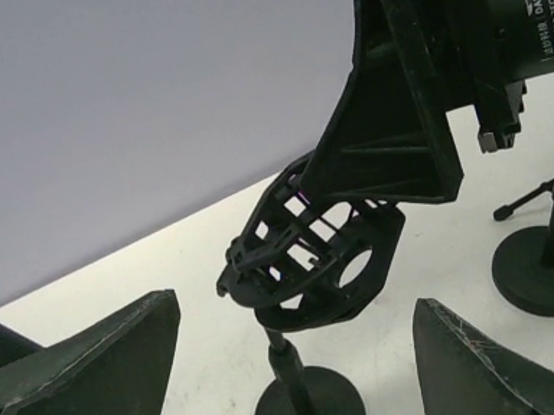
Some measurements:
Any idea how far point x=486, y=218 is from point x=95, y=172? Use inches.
18.5 inches.

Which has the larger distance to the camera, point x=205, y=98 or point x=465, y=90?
Point x=205, y=98.

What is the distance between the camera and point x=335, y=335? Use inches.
23.9 inches.

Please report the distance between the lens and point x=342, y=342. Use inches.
23.6 inches.

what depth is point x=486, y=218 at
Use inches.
26.3 inches.

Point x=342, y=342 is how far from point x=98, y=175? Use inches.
13.7 inches.

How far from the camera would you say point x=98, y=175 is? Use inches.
27.2 inches.

